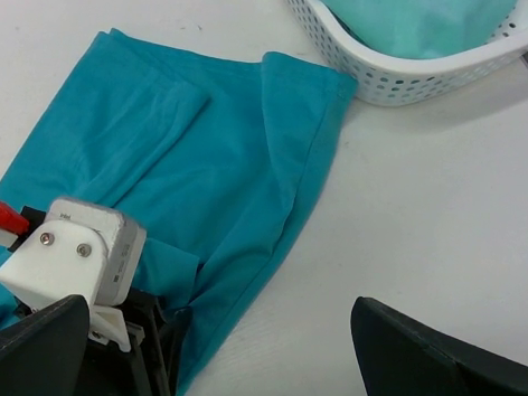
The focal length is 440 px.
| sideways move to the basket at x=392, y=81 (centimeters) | right by 13.6 |
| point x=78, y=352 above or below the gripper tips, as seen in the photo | below |
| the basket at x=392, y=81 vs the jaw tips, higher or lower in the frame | higher |
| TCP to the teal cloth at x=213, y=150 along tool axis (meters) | 0.234 |
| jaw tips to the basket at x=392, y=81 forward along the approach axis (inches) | 9.1 |
